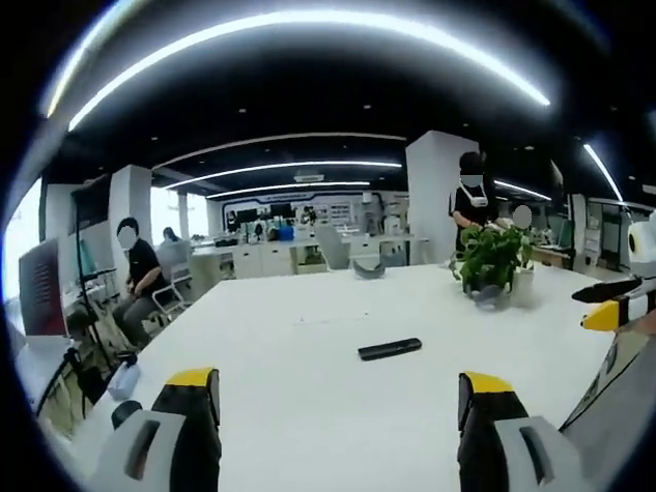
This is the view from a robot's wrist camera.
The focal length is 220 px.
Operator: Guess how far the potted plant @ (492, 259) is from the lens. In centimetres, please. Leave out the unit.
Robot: 62.1
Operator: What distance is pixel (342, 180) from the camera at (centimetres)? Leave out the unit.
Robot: 414.1
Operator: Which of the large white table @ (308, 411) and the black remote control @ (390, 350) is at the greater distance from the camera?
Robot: black remote control
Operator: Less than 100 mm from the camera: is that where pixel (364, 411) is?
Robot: no
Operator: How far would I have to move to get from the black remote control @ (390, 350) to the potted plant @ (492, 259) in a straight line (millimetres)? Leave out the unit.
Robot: 527
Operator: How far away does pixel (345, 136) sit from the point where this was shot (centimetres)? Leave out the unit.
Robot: 254.9
